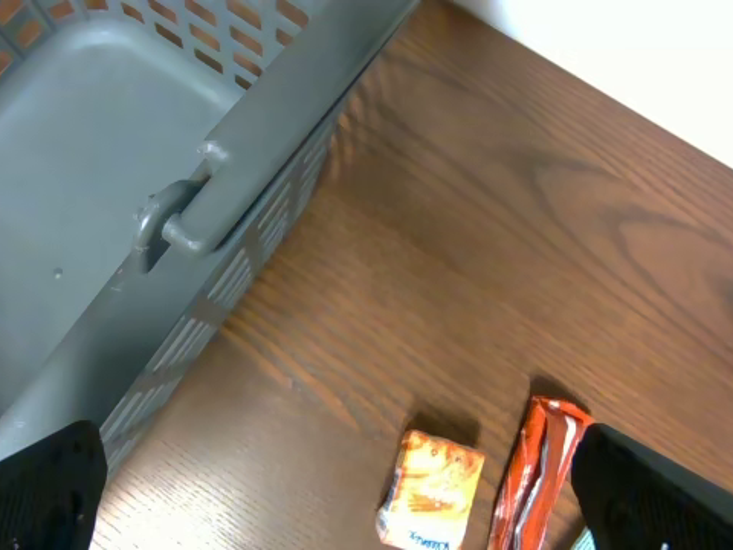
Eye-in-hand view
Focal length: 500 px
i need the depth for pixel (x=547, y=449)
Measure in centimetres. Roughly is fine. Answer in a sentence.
The range from the camera to pixel (x=547, y=449) is 35 centimetres.
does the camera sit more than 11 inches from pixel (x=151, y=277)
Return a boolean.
False
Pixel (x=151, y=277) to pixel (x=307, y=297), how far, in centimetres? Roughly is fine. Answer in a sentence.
A straight line from pixel (x=151, y=277) to pixel (x=307, y=297) would be 23 centimetres long.
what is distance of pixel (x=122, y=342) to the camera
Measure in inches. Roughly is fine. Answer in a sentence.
The range from the camera to pixel (x=122, y=342) is 5 inches.
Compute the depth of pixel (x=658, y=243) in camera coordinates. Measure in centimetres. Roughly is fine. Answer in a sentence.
The depth of pixel (x=658, y=243) is 42 centimetres.
